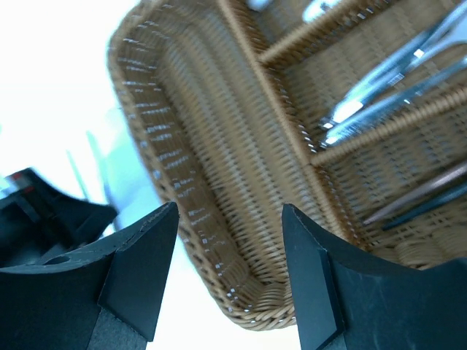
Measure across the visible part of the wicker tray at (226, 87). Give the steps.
Physical size ≈ 24.3 cm
Opposite edges: (146, 165), (448, 165)
Apparent size = 448 - 146 = 302 px
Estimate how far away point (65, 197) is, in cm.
29.4
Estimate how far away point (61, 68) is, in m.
0.372
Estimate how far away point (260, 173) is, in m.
0.272
